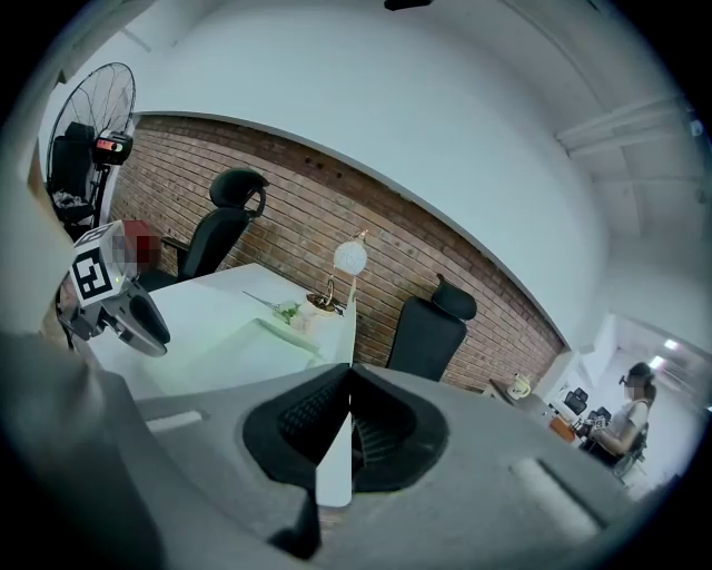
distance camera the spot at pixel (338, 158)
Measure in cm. 70.7
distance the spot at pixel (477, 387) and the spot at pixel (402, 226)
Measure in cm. 153.2
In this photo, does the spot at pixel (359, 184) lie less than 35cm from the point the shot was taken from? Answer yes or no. No.
